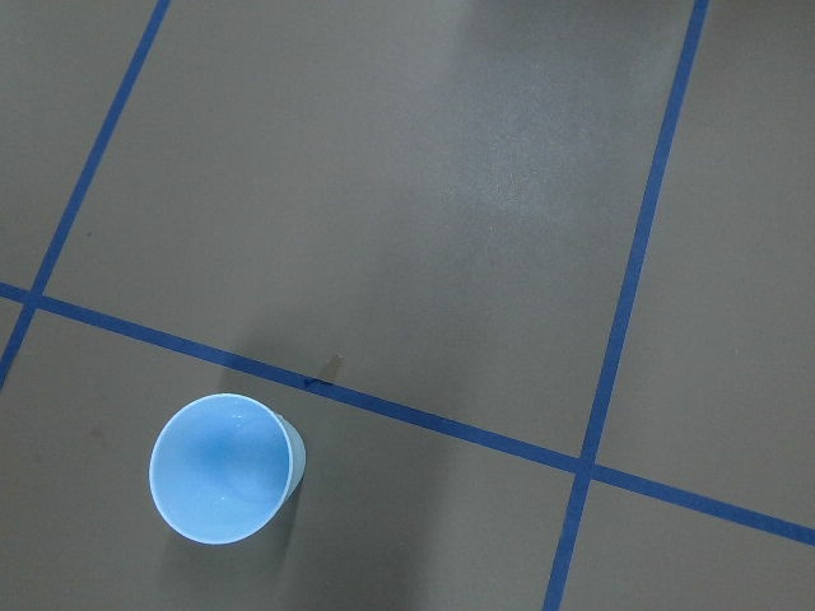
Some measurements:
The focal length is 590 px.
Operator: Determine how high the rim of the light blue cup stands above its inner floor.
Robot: about 3.1 inches
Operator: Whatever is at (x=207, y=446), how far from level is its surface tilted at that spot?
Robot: about 84°
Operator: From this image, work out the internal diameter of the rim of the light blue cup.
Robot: about 2.8 inches
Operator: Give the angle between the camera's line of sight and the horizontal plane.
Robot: about 79°
